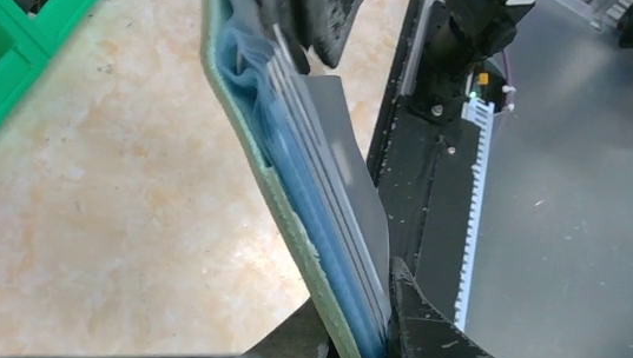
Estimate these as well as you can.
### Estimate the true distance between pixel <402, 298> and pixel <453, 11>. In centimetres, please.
around 51.4 cm

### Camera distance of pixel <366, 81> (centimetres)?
around 60.1 cm

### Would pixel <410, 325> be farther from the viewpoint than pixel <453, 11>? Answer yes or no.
no

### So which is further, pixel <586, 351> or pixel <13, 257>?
pixel <586, 351>

